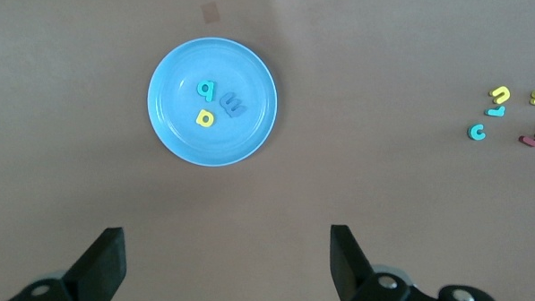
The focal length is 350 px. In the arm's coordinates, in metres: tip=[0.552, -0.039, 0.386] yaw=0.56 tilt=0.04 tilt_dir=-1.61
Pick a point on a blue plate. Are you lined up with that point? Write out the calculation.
Blue plate: pixel (213, 101)
Going straight down, the gripper lands at: (249, 112)
Gap right in the picture ≈ -0.056 m
Gap up in the picture ≈ 0.018 m
Picture right, in the arm's axes = (cos(yaw), sin(yaw)) = (cos(0.56), sin(0.56)) = (0.847, 0.531)
Picture up, in the arm's axes = (-sin(yaw), cos(yaw)) = (-0.531, 0.847)
Move = gap right × picture right + gap up × picture up = -0.056 × (0.847, 0.531) + 0.018 × (-0.531, 0.847) = (-0.057, -0.014) m
New position = tip + move = (0.552, -0.039) + (-0.057, -0.014) = (0.495, -0.053) m
Length of the move = √((-0.057)² + (-0.014)²) = 0.059 m
Lined up (within 0.02 m)? 0.059 ≥ 0.02, so no
